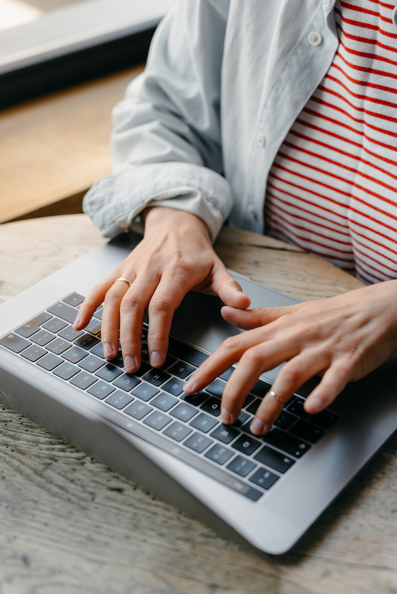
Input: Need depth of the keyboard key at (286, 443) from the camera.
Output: 51.4 cm
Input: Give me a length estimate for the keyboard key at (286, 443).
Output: 3.1 cm
